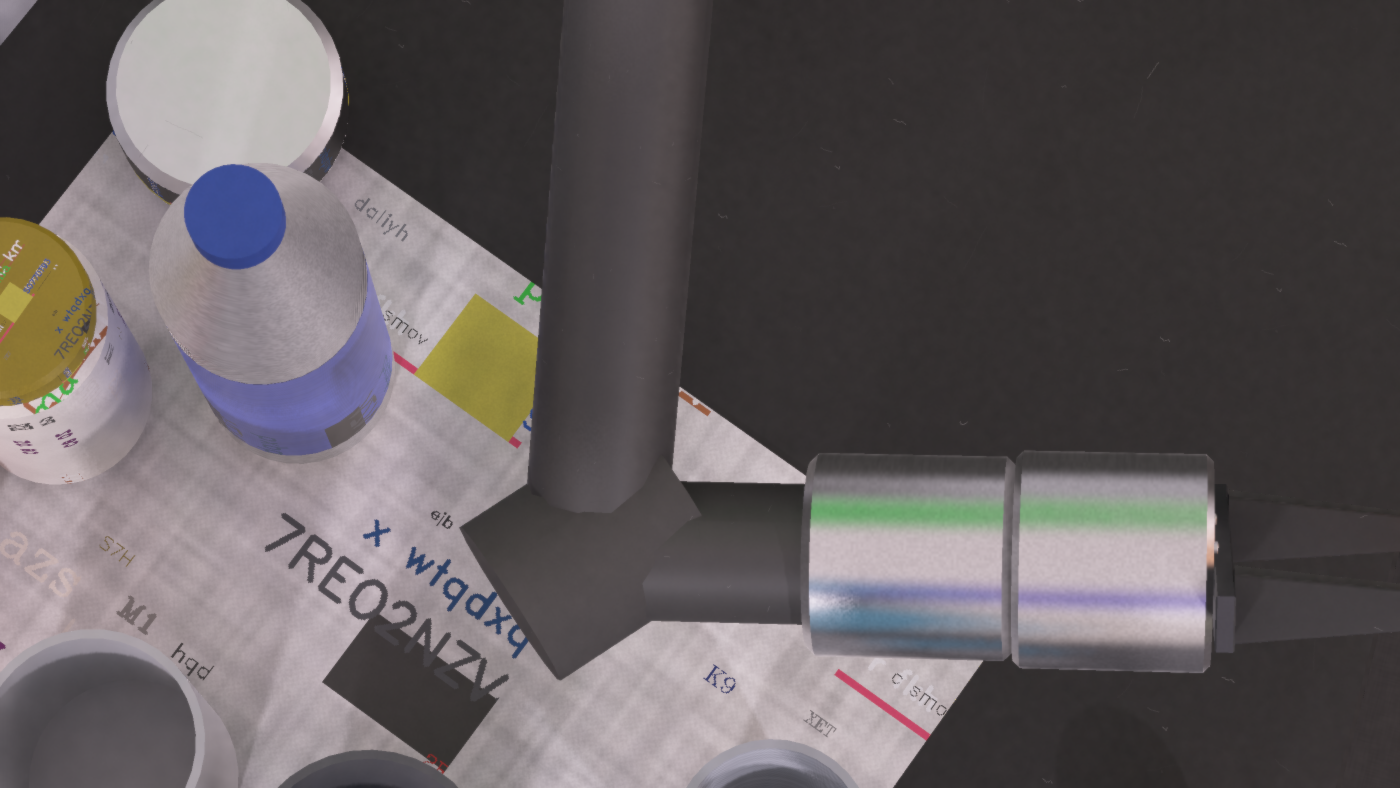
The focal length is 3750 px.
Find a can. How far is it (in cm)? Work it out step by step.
Location: (226, 90)
Edges: (109, 111), (343, 73)
Span in the image = sqrt((343 - 109)^2 + (111 - 73)^2) = 237 px
Real span: about 8.4 cm
Depth = focal length * real span / span in the image = 3750 * 8.4 / 237 = 132.9 cm
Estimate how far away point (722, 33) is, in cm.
138.8
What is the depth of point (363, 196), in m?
1.372
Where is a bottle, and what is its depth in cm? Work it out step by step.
Location: (274, 310)
Edges: (185, 359), (366, 264)
Span in the image = sqrt((366 - 185)^2 + (359 - 264)^2) = 204 px
Real span: about 6.7 cm
Depth = focal length * real span / span in the image = 3750 * 6.7 / 204 = 123.2 cm
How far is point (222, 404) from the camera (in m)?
1.278
